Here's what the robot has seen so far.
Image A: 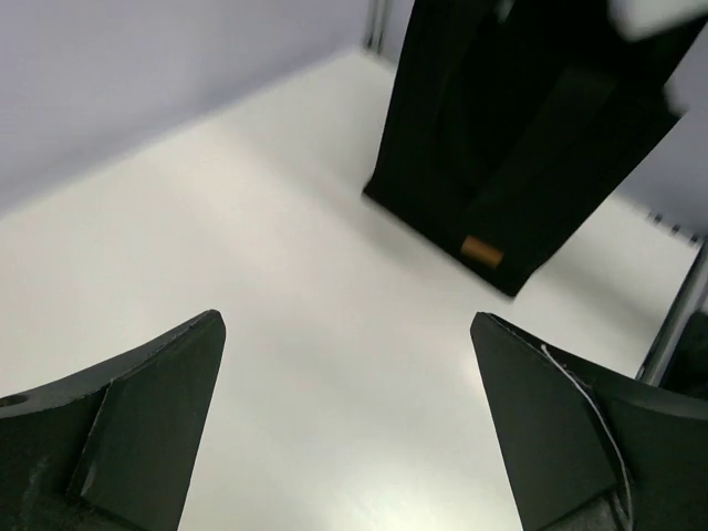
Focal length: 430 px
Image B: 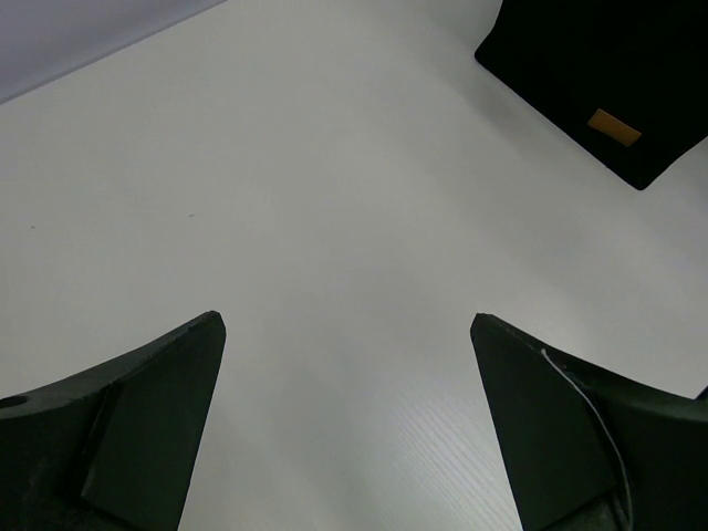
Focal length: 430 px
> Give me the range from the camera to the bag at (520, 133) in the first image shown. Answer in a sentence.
Measured from the camera, the bag at (520, 133) in the first image shown is 38.4 cm away.
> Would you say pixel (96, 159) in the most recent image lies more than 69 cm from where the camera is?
No
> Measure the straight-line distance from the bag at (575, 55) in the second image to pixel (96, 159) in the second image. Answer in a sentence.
The real-world distance between the bag at (575, 55) in the second image and pixel (96, 159) in the second image is approximately 51.4 cm.
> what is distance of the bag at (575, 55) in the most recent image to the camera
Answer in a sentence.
The bag at (575, 55) in the most recent image has a depth from the camera of 42.4 cm.
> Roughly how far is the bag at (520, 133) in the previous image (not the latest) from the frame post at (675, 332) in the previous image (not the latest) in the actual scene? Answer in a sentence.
Taking depth into account, the bag at (520, 133) in the previous image (not the latest) and the frame post at (675, 332) in the previous image (not the latest) are 36.8 cm apart.
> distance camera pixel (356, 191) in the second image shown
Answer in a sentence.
The estimated depth of pixel (356, 191) in the second image shown from the camera is 45.3 cm.
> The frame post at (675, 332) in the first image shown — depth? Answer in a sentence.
The estimated depth of the frame post at (675, 332) in the first image shown from the camera is 54.5 cm.
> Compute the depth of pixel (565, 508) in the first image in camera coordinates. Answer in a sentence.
Seen from the camera, pixel (565, 508) in the first image lies at a depth of 8.7 cm.
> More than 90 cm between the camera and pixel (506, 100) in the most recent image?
No
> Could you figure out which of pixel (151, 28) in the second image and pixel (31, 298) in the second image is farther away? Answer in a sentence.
Of pixel (151, 28) in the second image and pixel (31, 298) in the second image, the one farther from the camera is pixel (151, 28) in the second image.
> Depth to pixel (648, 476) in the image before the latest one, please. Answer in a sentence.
The camera is separated from pixel (648, 476) in the image before the latest one by 6.3 cm.
